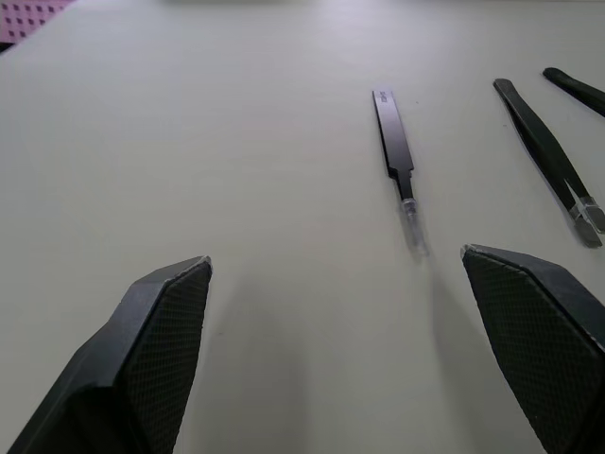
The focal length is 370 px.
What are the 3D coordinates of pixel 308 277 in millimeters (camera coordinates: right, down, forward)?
(2, 16, 117)

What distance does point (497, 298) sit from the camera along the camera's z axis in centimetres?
8.3

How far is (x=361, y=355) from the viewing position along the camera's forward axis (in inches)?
3.97

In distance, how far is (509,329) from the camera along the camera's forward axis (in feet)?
0.26

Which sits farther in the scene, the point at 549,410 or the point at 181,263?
the point at 181,263

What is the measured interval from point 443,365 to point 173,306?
0.07 metres

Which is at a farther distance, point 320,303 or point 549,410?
point 320,303

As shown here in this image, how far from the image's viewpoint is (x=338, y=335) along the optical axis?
10.5cm

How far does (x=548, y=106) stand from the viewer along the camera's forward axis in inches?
7.44

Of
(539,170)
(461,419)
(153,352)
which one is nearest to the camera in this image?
(153,352)

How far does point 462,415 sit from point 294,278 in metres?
0.06

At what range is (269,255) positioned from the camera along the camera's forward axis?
0.401 feet

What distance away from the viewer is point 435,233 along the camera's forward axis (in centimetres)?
12.9

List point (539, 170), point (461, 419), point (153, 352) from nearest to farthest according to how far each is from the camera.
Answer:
point (153, 352)
point (461, 419)
point (539, 170)

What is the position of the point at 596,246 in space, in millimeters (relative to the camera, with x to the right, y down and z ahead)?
(101, 7, 127)

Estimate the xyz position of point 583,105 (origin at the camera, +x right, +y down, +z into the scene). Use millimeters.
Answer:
(145, -62, 189)

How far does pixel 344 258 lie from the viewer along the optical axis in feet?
0.40

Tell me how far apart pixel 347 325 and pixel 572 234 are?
9.0 centimetres

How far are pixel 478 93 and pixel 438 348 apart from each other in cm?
15.6

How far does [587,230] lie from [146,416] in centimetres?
14.8

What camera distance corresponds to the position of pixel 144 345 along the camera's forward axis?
0.06 meters

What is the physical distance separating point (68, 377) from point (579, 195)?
0.17 m

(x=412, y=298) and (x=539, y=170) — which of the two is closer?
(x=412, y=298)
